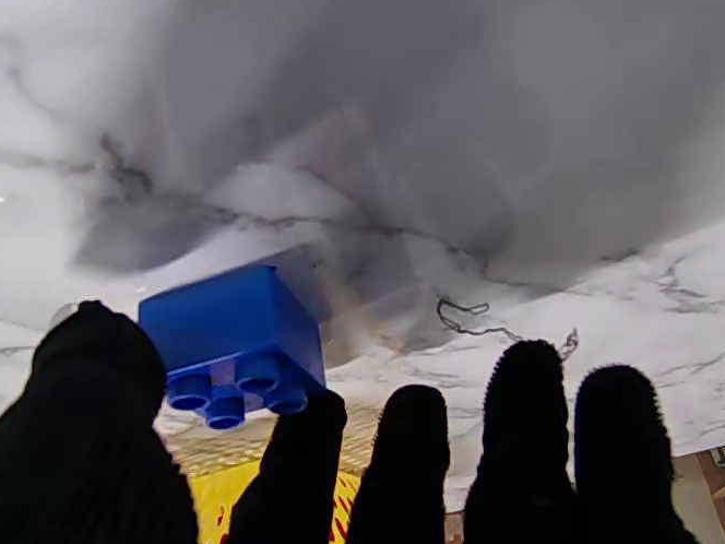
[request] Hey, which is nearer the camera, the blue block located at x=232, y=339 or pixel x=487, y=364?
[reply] blue block located at x=232, y=339
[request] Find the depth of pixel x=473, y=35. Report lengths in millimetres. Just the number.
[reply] 89
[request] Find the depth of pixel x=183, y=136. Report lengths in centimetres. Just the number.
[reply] 9.6
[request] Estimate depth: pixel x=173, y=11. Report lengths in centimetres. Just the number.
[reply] 7.9
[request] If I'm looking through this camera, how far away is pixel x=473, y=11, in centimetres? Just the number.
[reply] 8.5
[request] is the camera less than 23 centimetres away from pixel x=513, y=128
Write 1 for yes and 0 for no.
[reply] 1
